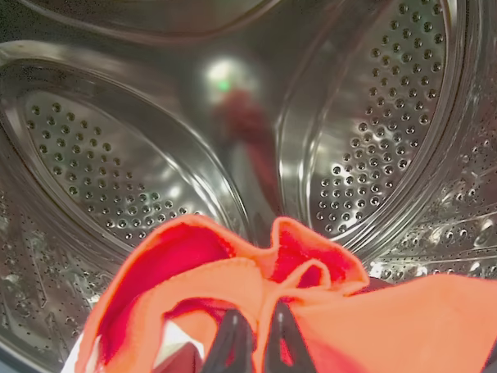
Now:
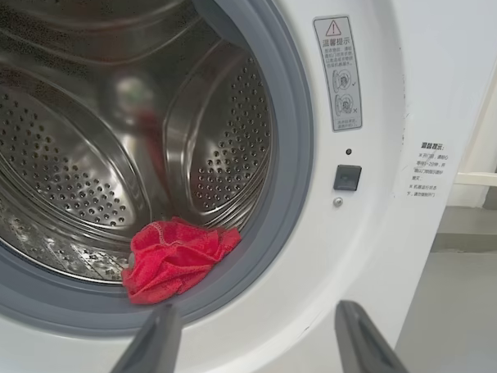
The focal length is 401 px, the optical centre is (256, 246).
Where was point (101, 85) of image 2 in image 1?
[183, 75]
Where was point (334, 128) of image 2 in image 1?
out of view
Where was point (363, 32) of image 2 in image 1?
out of view
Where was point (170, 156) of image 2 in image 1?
[285, 169]
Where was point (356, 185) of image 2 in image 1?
out of view
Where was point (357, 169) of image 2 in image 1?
out of view
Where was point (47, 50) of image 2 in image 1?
[104, 31]
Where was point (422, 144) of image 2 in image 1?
out of view
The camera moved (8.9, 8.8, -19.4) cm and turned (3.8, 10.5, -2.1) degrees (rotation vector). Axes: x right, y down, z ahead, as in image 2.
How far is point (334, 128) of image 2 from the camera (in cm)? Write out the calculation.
Match in image 1: out of view, so can't triangulate
Depth ≈ 31.3 cm
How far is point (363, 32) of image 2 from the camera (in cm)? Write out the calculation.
Match in image 1: out of view, so can't triangulate
Depth ≈ 27.9 cm
